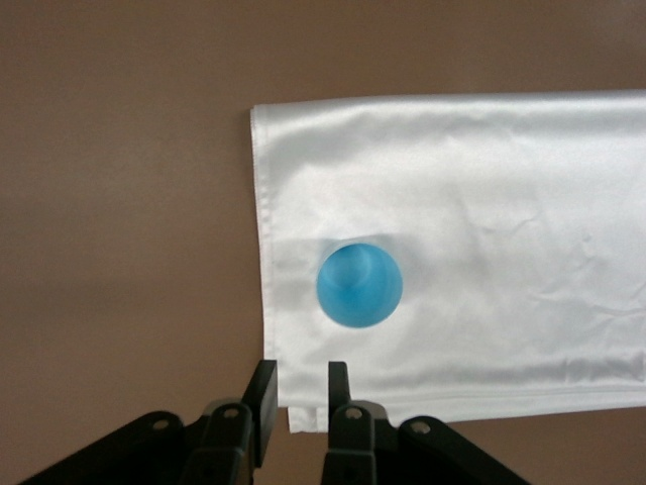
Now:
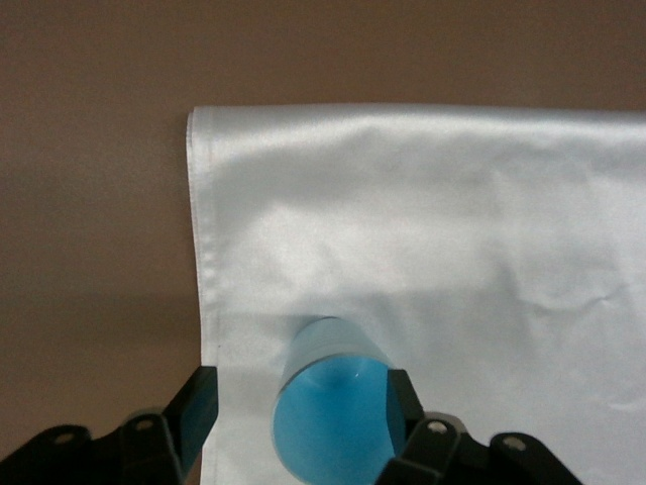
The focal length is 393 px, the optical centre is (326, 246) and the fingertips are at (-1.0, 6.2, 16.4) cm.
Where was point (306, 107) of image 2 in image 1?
[324, 101]
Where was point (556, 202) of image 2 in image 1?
[491, 155]
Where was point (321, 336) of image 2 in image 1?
[339, 254]
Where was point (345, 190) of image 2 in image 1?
[350, 154]
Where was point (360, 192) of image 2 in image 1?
[360, 155]
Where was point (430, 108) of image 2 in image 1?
[402, 97]
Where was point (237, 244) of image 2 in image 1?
[282, 192]
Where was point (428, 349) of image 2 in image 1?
[411, 258]
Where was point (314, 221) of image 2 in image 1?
[331, 176]
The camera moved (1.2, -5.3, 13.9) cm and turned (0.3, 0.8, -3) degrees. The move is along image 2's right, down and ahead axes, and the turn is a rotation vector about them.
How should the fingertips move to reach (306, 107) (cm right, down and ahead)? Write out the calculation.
In image 1: (324, 101)
Lens distortion: small
Corrected for the turn = (324, 101) rotated by (-0.3, -0.8, 3) degrees = (326, 103)
Shift in x = 326 - 306 = 20 px
Pixels from centre = 326 - 326 = 0 px
Depth = (focal length * move right - pixels from centre * move ahead) / shift = (393 * 1.2 - 0 * 13.9) / 20 = (471.6 - 0) / 20 = 471.6 / 20 = 23.6 cm
Right of the camera = (x - centre x) * depth / focal length = (306 - 326) * 23.6 / 393 = -1.2 cm
Down from the camera = (y - centre y) * depth / focal length = (107 - 246) * 23.6 / 393 = -8.3 cm
Offset = (right, down, depth) - fingertips = (-1.2, -8.3, 23.6) - (-1.0, 6.2, 16.4) = (-0.2, -14.5, 7.2) cm
Would closing now pinch that exact spot? no
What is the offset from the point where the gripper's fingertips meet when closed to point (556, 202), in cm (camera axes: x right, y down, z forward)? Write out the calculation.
In image 1: (491, 155)
Lens distortion: small
Corrected for the turn = (491, 155) rotated by (-0.3, -0.8, 3) degrees = (489, 166)
Shift in x = 489 - 556 = -67 px
Pixels from centre = 489 - 326 = 163 px
Depth = (focal length * move right - pixels from centre * move ahead) / shift = (393 * 1.2 - 163 * 13.9) / (-67) = (471.6 - 2265.7) / (-67) = -1794.1 / (-67) = 26.8 cm
Right of the camera ≈ 15.9 cm
Down from the camera ≈ -3.1 cm
Offset = (right, down, depth) - fingertips = (15.9, -3.1, 26.8) - (-1.0, 6.2, 16.4) = (16.9, -9.3, 10.4) cm
Would closing now pinch that exact spot? no
